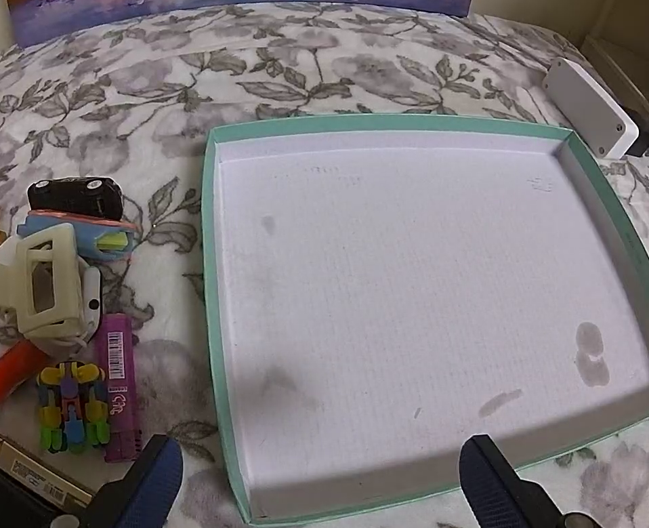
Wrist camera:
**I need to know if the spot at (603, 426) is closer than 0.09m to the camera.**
no

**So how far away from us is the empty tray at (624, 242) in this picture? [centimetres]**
25.9cm

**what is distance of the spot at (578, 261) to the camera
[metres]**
0.262m

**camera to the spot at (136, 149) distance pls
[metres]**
0.288m

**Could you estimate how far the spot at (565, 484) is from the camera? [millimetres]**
182mm

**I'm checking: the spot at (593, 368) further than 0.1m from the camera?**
yes

